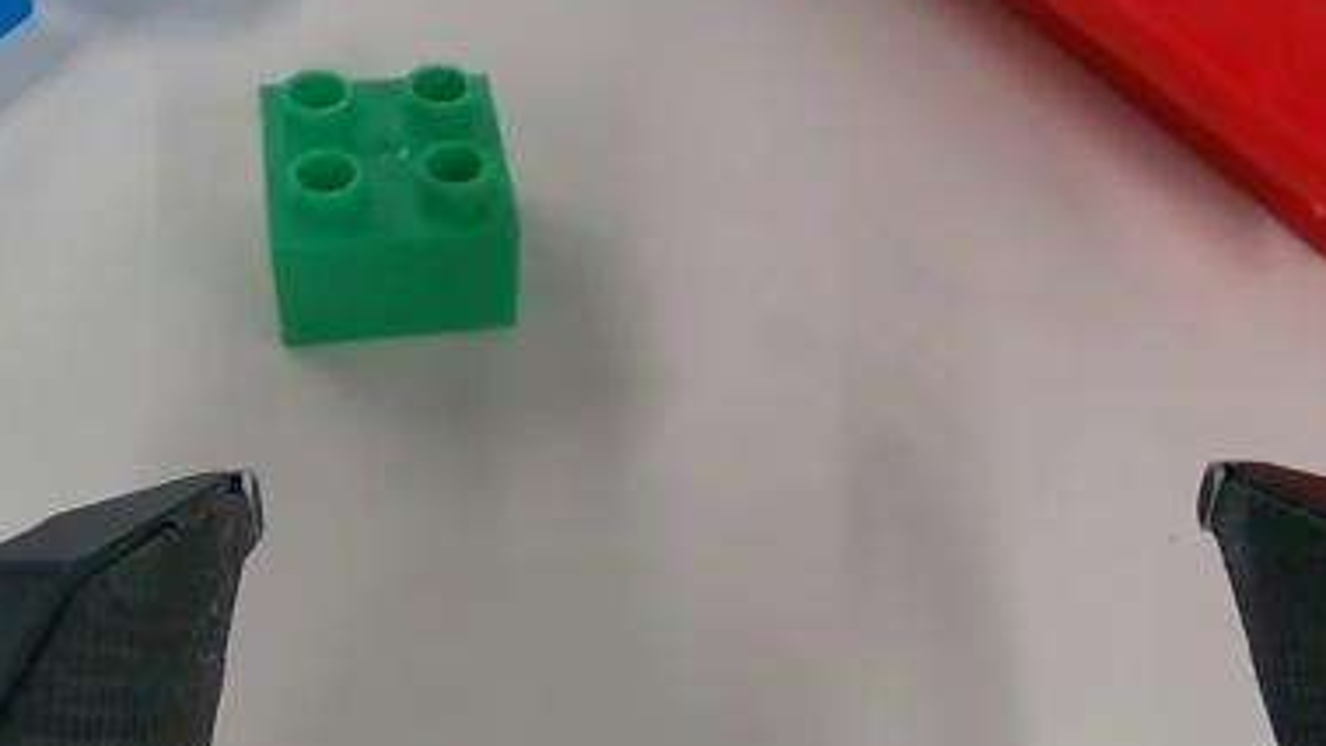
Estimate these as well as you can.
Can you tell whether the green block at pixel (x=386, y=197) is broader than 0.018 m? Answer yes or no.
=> yes
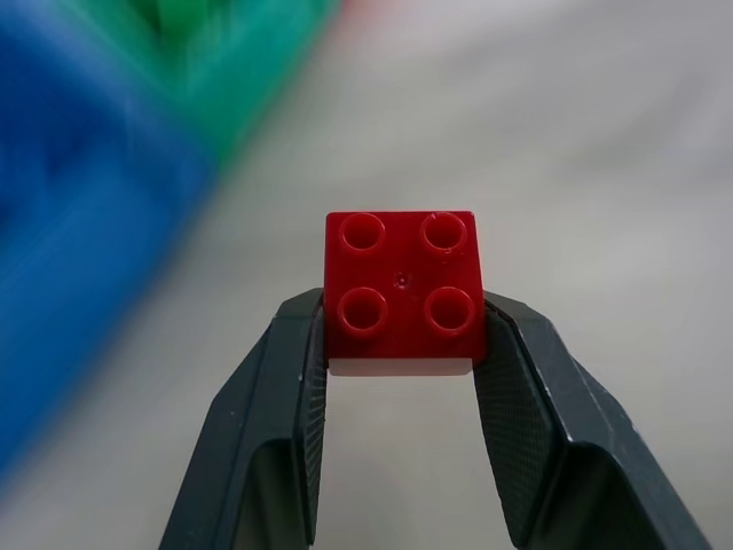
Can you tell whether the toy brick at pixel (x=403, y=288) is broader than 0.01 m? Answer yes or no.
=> yes
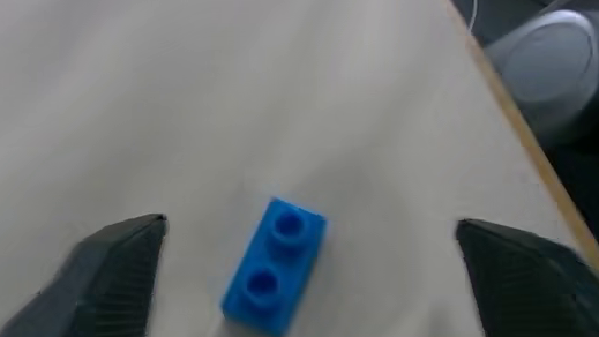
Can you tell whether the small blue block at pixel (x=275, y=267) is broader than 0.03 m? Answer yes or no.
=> no
